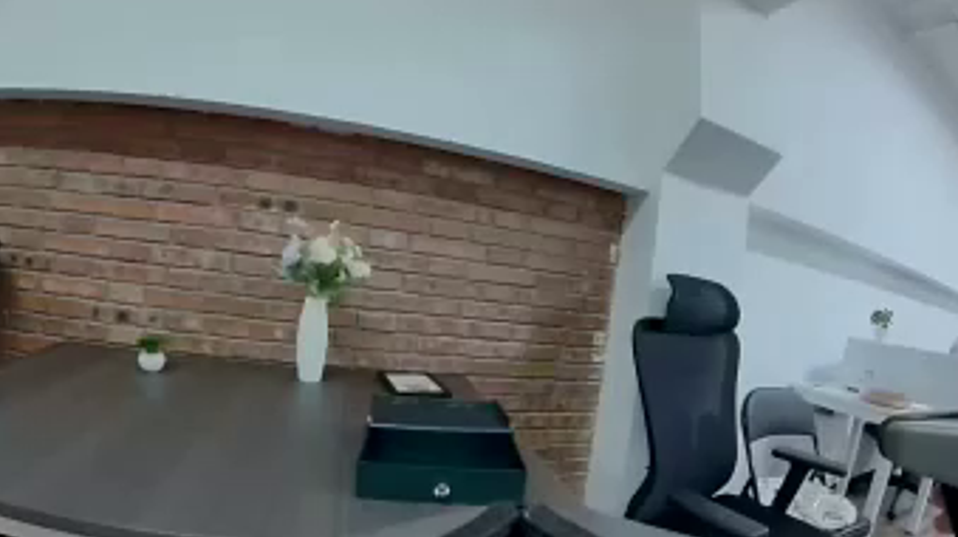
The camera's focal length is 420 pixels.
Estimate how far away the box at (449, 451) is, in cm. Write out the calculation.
Actual span ≈ 25.5 cm
Opposite edges: (364, 447), (519, 455)
Span in the image = √((519 - 364)² + (455 - 447)²) = 155 px
Distance from the camera = focal length · actual span / span in the image = 420 · 25.5 / 155 = 69.1 cm
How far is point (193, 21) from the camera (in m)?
0.82
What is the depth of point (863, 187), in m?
1.77
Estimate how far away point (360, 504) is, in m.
0.53
